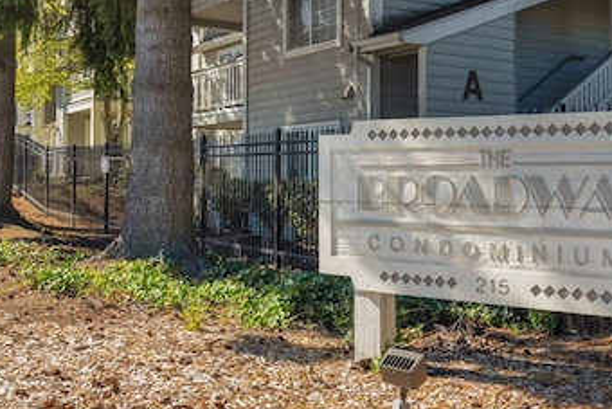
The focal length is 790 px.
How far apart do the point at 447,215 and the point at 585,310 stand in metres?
1.00

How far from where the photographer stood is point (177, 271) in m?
8.87

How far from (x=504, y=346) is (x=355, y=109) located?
26.8 ft

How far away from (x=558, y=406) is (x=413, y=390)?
2.78 ft

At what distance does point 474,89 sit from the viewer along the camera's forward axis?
12938 millimetres

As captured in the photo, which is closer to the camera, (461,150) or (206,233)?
(461,150)

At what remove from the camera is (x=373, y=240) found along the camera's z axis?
203 inches

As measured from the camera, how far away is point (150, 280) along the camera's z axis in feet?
27.2

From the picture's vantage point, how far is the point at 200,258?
30.8 feet

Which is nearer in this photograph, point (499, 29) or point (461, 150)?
point (461, 150)

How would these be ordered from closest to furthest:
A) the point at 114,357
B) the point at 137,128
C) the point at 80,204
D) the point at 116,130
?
the point at 114,357, the point at 137,128, the point at 80,204, the point at 116,130

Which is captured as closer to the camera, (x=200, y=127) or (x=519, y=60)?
(x=519, y=60)

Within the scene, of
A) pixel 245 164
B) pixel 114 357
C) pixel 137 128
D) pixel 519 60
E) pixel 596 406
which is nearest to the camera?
pixel 596 406

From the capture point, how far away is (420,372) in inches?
158

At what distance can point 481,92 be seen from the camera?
13.0 metres

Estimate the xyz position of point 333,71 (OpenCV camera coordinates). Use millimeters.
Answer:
(515, -2448, 14374)

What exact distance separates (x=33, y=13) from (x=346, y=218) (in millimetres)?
8563

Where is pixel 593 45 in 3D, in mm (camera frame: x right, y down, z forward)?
(5837, -3209, 15504)

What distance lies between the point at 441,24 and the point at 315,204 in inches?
151

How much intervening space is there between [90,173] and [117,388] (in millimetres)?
17766

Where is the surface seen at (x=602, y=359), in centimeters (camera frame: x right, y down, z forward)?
(214, 111, 567)

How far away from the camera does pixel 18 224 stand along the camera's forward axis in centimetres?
1395

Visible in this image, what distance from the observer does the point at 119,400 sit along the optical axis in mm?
4711
